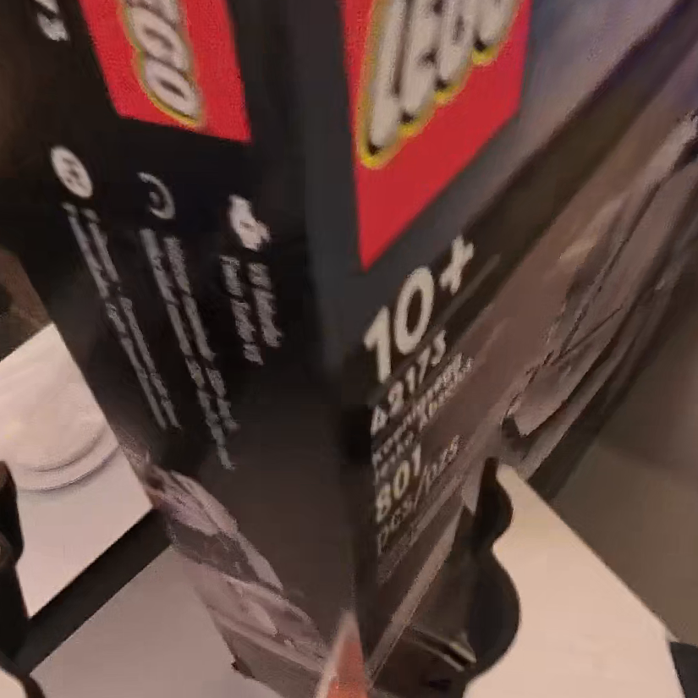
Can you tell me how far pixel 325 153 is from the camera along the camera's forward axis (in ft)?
0.244

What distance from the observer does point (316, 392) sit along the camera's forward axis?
94mm

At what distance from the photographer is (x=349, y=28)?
72 millimetres

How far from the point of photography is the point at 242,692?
25.2 cm

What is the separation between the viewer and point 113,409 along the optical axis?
135 mm

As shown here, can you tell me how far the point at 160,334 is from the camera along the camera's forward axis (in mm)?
106

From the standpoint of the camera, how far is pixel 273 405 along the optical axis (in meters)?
0.101

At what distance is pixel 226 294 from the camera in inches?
3.58
